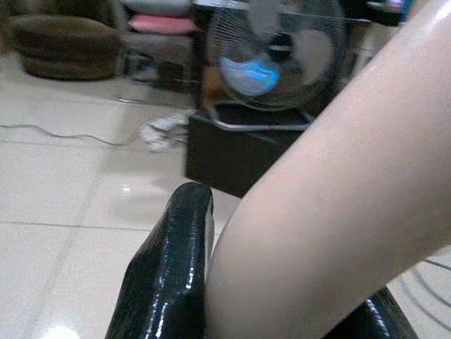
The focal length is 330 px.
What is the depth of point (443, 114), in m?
0.061
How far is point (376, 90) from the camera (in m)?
0.068
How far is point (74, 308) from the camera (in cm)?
84.0
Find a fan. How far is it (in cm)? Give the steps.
Pixel: (276, 38)
Edge pixels: (209, 54), (343, 54)
Span in pixels = 343 − 209 = 134 px
Actual span ≈ 42.0 cm
Depth = focal length × actual span / span in pixels = 330 × 42.0 / 134 = 103.4 cm
